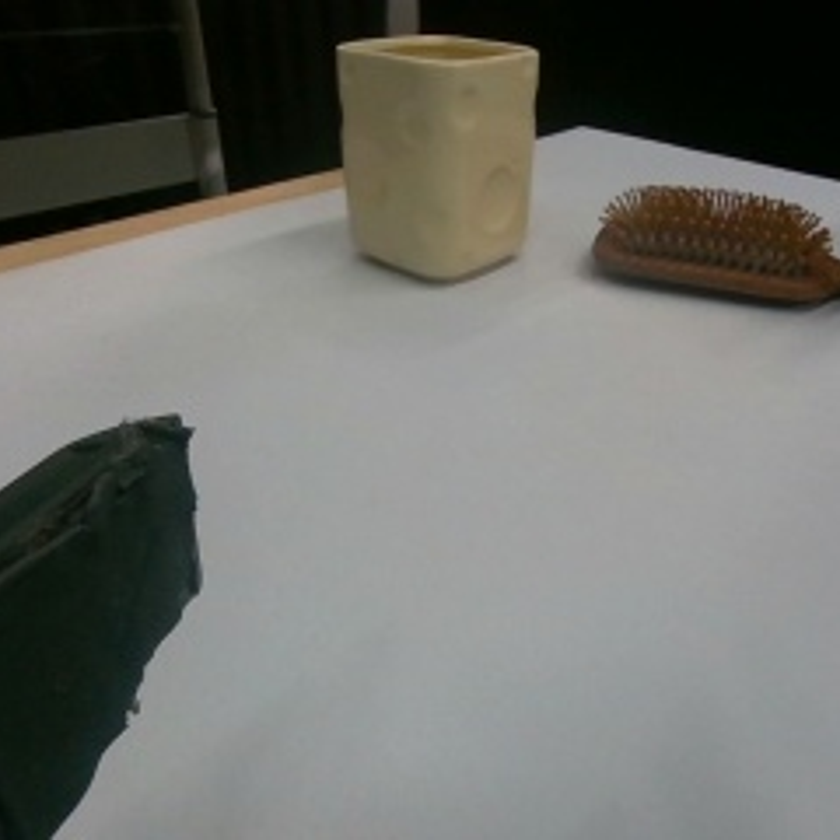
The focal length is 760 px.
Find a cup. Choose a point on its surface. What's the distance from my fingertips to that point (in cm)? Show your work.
Where the fingertips would meet: at (561, 471), depth ≈ 11.4 cm
Cup: at (439, 155), depth ≈ 36.3 cm
Ahead = object depth - fingertip depth = 36.3 - 11.4 = 24.9 cm
Right of the fingertips ≈ -3.7 cm
Down from the fingertips ≈ -13.4 cm
Distance = √(ahead² + right² + down²) = √(24.9² + (-3.7)² + (-13.4)²) = 28.5 cm
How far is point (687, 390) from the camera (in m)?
0.324
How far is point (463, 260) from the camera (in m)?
0.399
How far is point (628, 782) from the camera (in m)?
0.173
